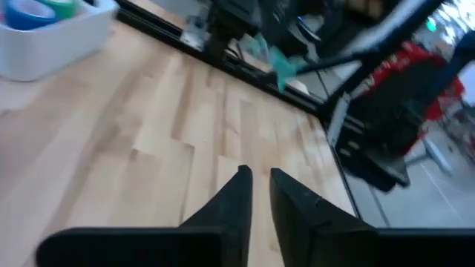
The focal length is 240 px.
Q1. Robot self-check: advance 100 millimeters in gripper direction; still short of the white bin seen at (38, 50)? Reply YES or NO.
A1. YES

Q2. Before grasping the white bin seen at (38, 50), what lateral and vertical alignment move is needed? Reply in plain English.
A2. In its own frame, the gripper should go toward the white bin seen at (38, 50) by 286 millimeters left and 55 millimeters up.

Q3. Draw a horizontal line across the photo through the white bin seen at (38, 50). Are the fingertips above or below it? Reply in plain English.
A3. In the photo, the fingertips are below the white bin seen at (38, 50).

